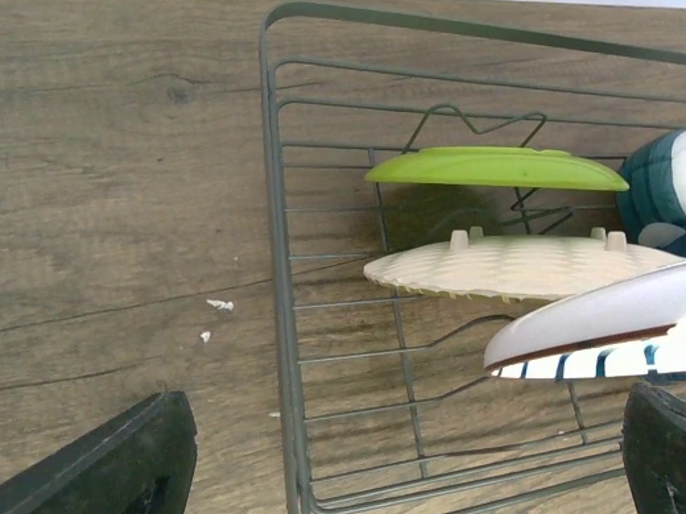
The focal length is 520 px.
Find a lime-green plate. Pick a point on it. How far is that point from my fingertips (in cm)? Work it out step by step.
Where the fingertips would meet: pixel (408, 420), depth: about 9.5 cm
Lime-green plate: pixel (439, 165), depth: about 25.1 cm
Ahead = object depth - fingertip depth = 25.1 - 9.5 = 15.6 cm
Right of the fingertips: about 1.6 cm
Down from the fingertips: about -6.7 cm
Distance = sqrt(ahead^2 + right^2 + down^2) = sqrt(15.6^2 + 1.6^2 + (-6.7)^2) = 17.1 cm
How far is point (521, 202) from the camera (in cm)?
39.2
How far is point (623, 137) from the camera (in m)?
0.464
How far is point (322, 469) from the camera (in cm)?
28.3
